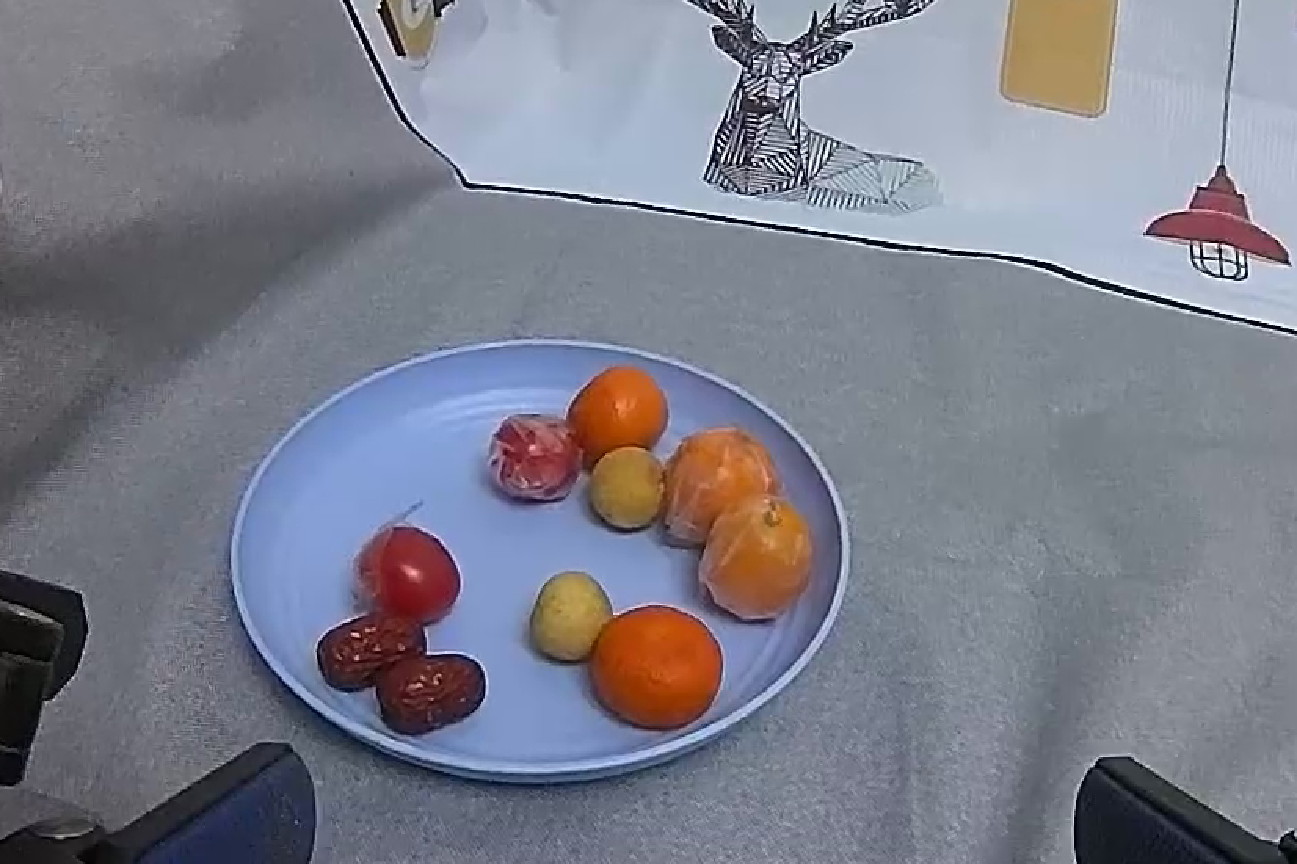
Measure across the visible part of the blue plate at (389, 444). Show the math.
Actual size ≈ 19.6 cm
Edge pixels: (231, 562), (846, 562)
Size in pixels = 846 - 231 = 615 px
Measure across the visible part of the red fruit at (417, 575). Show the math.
Actual size ≈ 3.3 cm
Edge pixels: (358, 557), (459, 588)
Size in pixels = sqrt((459 - 358)^2 + (588 - 557)^2) = 106 px
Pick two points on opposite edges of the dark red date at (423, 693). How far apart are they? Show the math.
Actual size ≈ 3.1 cm
Edge pixels: (378, 705), (483, 679)
Size in pixels = sqrt((483 - 378)^2 + (705 - 679)^2) = 108 px
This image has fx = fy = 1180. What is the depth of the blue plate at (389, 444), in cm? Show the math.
Depth = focal length * actual size / size in pixels = 1180 * 19.6 / 615 = 37.6 cm
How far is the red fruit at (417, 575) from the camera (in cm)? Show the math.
Depth = focal length * actual size / size in pixels = 1180 * 3.3 / 106 = 36.7 cm
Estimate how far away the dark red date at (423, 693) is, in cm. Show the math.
Depth = focal length * actual size / size in pixels = 1180 * 3.1 / 108 = 33.9 cm
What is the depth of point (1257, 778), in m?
0.323
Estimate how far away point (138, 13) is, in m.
0.404
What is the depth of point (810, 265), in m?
0.546
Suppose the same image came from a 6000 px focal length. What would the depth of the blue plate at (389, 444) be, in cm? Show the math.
Depth = focal length * actual size / size in pixels = 6000 * 19.6 / 615 = 191.2 cm
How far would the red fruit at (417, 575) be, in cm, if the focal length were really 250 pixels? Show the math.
Depth = focal length * actual size / size in pixels = 250 * 3.3 / 106 = 7.8 cm
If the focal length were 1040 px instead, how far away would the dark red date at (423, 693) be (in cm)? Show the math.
Depth = focal length * actual size / size in pixels = 1040 * 3.1 / 108 = 29.9 cm
